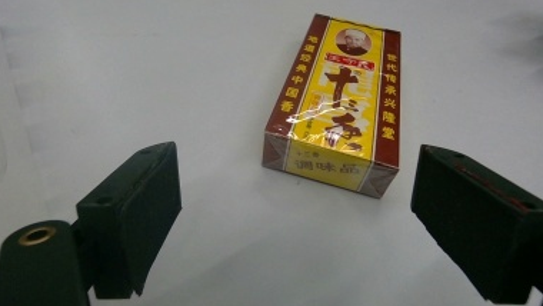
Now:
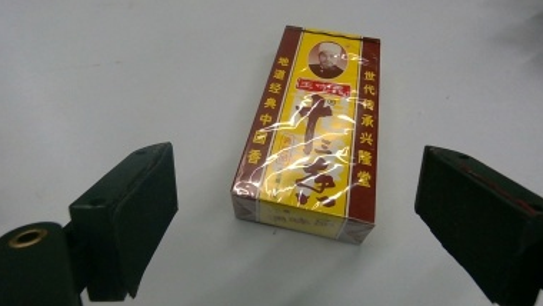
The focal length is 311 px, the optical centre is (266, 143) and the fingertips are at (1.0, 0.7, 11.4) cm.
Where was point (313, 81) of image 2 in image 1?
[340, 56]
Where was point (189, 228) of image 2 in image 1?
[217, 172]
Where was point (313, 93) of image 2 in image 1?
[340, 65]
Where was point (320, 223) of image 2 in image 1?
[346, 170]
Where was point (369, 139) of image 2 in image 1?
[392, 104]
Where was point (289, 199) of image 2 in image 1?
[319, 141]
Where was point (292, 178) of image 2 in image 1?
[322, 125]
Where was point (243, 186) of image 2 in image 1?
[277, 128]
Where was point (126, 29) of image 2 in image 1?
[162, 9]
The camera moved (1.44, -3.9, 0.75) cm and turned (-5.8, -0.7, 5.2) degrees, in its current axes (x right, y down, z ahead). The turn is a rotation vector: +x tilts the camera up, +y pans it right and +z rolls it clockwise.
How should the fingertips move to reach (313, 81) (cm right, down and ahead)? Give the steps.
Match in image 1: (340, 56)
Lens distortion: small
With the camera's turn undone = (340, 56) rotated by (5.8, 0.7, -5.2) degrees = (337, 14)
Shift in y = 14 - 81 = -67 px
Pixels from centre = 14 - 143 = -129 px
Depth = (focal length * move down - pixels from centre * move ahead) / shift = (311 * (-3.9) - (-129) * 0.75) / (-67) = (-1212.9 - (-96.75)) / (-67) = -1116.15 / (-67) = 16.7 cm
Right of the camera = (x - centre x) * depth / focal length = (313 - 266) * 16.7 / 311 = 2.5 cm
Down from the camera = (y - centre y) * depth / focal length = (81 - 143) * 16.7 / 311 = -3.3 cm
From the fingertips = (right, down, depth) - fingertips = (2.5, -3.3, 16.7) - (1.0, 0.7, 11.4) = (1.5, -4.0, 5.3) cm
Between the fingers? no
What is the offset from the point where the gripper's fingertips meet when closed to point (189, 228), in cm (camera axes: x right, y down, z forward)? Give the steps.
Match in image 1: (217, 172)
Lens distortion: small
With the camera's turn undone = (217, 172) rotated by (5.8, 0.7, -5.2) degrees = (223, 145)
Shift in y = 145 - 228 = -83 px
Pixels from centre = 145 - 143 = 2 px
Depth = (focal length * move down - pixels from centre * move ahead) / shift = (311 * (-3.9) - 2 * 0.75) / (-83) = (-1212.9 - 1.5) / (-83) = -1214.4 / (-83) = 14.6 cm
Right of the camera = (x - centre x) * depth / focal length = (189 - 266) * 14.6 / 311 = -3.6 cm
Down from the camera = (y - centre y) * depth / focal length = (228 - 143) * 14.6 / 311 = 4.0 cm
From the fingertips = (right, down, depth) - fingertips = (-3.6, 4.0, 14.6) - (1.0, 0.7, 11.4) = (-4.6, 3.3, 3.2) cm
Between the fingers? no
